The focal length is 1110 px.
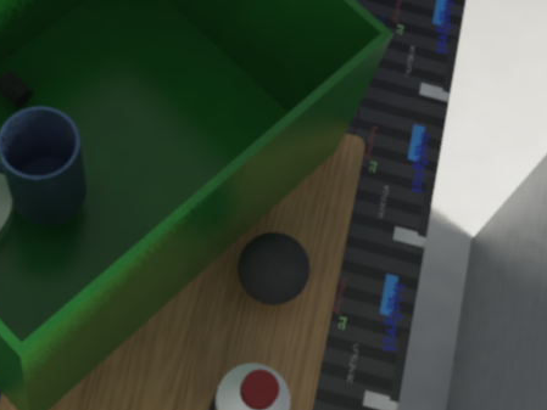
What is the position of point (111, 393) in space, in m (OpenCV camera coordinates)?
(-0.144, 0.168, 0.987)

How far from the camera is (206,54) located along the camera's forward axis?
1.137 meters

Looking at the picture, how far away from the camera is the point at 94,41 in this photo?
112.2cm

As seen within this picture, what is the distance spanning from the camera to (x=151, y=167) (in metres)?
1.077

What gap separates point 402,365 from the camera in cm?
104.3

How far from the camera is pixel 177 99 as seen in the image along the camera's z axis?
3.645 ft

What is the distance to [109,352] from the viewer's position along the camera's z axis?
0.988 meters

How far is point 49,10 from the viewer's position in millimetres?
1093

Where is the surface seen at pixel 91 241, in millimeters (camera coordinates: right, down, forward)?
(-170, 34, 1037)

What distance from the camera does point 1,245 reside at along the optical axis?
102.1cm

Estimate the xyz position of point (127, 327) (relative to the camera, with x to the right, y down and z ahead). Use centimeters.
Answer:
(-12.8, 10.8, 97.1)

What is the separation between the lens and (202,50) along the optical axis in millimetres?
1138
